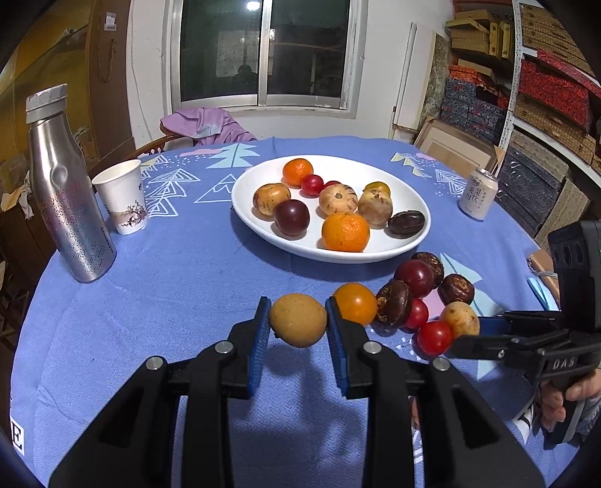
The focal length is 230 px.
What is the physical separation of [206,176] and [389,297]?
34.9 centimetres

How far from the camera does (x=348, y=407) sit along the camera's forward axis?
131 millimetres

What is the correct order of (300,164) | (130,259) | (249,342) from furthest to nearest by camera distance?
(300,164)
(130,259)
(249,342)

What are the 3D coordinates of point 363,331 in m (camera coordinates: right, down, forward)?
(0.028, 0.036, 0.092)

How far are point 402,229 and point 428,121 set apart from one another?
1.518 m

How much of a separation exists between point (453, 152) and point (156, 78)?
69.74 inches

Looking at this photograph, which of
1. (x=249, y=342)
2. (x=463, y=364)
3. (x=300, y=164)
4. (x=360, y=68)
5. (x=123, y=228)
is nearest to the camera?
(x=249, y=342)

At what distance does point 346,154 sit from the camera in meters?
0.496

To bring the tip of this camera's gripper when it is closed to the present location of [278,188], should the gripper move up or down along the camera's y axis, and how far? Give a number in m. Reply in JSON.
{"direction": "up", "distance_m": 0.103}

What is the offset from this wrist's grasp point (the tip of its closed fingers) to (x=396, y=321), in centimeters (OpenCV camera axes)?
(7.7, 2.3, 3.0)

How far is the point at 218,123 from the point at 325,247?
95.1 cm

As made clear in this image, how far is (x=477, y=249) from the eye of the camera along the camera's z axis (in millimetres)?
275

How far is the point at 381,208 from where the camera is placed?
0.254 meters

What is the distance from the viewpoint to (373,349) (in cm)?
7.7

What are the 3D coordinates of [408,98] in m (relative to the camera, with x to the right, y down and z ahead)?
(0.760, -1.012, 1.195)

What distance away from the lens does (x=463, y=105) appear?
3.322 ft

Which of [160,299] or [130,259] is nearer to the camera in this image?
[160,299]

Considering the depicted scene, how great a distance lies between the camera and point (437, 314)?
192mm

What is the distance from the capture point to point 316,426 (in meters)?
0.120

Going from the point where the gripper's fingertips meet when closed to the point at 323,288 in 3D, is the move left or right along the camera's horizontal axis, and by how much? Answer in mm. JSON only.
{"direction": "right", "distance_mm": 25}

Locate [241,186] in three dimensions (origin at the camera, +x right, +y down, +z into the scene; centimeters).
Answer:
(-7.3, -8.0, 29.2)

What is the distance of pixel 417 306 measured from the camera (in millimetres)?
171

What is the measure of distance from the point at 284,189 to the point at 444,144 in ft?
4.651

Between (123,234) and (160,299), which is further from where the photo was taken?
(123,234)

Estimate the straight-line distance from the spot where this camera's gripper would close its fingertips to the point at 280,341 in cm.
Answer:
5.6

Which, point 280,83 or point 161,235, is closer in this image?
point 161,235

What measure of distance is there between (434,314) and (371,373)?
16.6 cm
